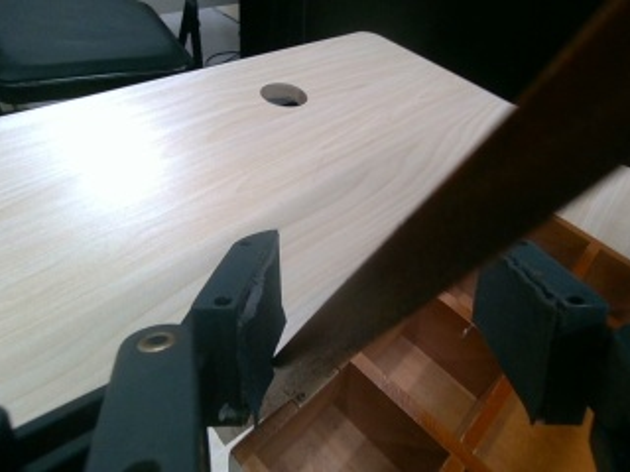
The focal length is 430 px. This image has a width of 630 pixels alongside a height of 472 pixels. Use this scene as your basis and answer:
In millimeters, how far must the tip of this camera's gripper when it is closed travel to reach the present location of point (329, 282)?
178

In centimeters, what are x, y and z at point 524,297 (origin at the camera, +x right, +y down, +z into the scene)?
(3.9, 1.1, 7.7)

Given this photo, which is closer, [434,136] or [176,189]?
[176,189]

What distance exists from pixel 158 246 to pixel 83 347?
0.257 feet

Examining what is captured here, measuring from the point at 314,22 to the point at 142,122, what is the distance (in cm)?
105.5

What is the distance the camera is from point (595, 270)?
280 mm

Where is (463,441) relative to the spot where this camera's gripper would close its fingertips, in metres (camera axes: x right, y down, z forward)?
(0.047, 0.079, 0.063)

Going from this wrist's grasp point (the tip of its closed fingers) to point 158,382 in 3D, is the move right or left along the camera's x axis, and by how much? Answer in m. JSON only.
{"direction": "left", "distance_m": 0.037}

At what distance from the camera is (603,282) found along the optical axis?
27.9 centimetres

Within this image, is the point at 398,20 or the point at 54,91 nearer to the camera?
the point at 54,91

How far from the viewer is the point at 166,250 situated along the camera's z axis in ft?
0.942

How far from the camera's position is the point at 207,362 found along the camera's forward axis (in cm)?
7.4

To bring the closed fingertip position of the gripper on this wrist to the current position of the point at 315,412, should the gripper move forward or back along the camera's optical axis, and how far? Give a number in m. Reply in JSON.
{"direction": "forward", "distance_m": 0.099}

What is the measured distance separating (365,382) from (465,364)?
7.9 cm

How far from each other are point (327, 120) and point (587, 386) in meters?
0.391

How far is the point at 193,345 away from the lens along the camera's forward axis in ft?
0.219

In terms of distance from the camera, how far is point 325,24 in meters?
1.240

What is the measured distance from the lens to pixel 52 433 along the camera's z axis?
0.063 metres

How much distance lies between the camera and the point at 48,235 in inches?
11.08

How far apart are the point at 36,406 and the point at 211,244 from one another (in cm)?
13.0

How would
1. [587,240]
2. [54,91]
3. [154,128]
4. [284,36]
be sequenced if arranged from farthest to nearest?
1. [284,36]
2. [54,91]
3. [154,128]
4. [587,240]

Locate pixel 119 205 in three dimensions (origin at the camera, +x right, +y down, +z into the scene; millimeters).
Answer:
(-138, -22, 308)

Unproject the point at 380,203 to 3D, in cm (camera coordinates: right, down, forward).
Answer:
(5.5, -2.7, 35.4)

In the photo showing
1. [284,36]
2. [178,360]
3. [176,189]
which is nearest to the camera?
[178,360]

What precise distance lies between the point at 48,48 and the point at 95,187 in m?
0.789

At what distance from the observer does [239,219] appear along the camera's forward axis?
0.317 m

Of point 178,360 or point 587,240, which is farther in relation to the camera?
point 587,240
